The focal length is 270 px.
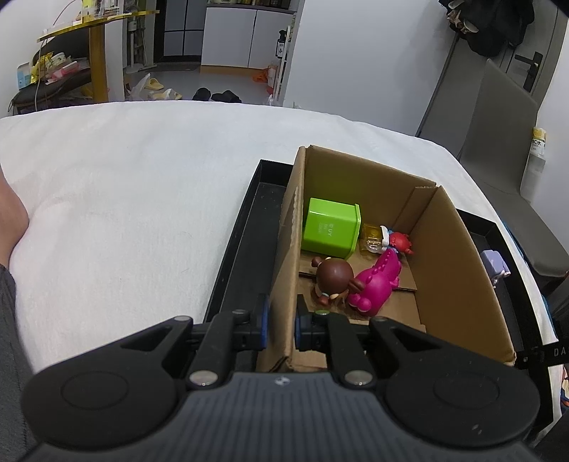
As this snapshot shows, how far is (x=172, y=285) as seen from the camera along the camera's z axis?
8.80 inches

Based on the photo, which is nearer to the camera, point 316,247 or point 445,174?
point 316,247

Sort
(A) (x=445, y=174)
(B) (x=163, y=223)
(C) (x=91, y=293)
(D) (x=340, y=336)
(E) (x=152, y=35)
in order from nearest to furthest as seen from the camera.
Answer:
(D) (x=340, y=336)
(C) (x=91, y=293)
(B) (x=163, y=223)
(A) (x=445, y=174)
(E) (x=152, y=35)

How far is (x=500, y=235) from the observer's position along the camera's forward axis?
13.21 inches

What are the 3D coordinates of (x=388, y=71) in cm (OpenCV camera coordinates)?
(61.6, -96.3, 122.0)

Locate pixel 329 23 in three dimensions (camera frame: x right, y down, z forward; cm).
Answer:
(25.3, -112.2, 103.4)

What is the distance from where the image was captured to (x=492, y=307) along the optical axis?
0.456ft

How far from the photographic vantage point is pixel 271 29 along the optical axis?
1889 mm

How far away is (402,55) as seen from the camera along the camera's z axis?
113.2 cm

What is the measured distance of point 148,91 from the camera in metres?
1.175

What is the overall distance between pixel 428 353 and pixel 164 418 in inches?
2.77

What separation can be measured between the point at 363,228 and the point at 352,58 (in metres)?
1.368

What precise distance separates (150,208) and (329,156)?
212 millimetres

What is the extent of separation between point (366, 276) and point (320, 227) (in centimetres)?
5.9

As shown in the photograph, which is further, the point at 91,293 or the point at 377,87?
the point at 377,87

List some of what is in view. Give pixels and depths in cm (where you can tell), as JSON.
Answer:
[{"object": "yellow-edged shelf", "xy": [96, 36]}, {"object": "white blanket", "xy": [142, 199], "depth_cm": 29.7}]

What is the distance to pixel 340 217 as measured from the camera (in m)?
0.232

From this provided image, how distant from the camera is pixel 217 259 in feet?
0.827
